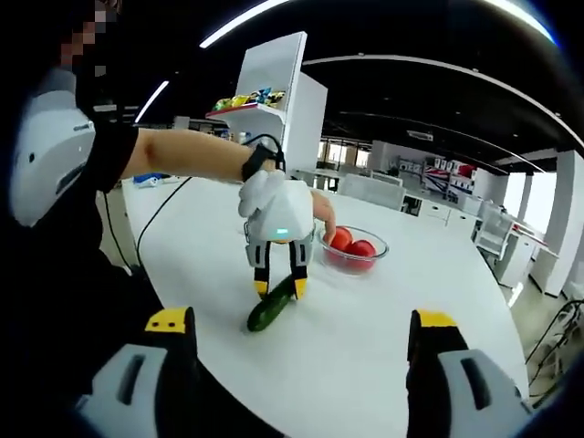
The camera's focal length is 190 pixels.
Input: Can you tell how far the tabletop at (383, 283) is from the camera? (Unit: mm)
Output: Somewhere near 378 mm.
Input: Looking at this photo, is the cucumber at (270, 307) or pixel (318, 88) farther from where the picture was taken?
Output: It would be pixel (318, 88).
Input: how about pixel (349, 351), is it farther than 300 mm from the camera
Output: no
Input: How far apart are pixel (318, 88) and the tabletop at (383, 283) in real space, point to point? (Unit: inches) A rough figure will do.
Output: About 152 in apart.
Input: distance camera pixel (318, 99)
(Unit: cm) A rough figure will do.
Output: Its depth is about 323 cm.
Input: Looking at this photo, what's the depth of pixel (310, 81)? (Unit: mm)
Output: Estimated at 2888 mm.
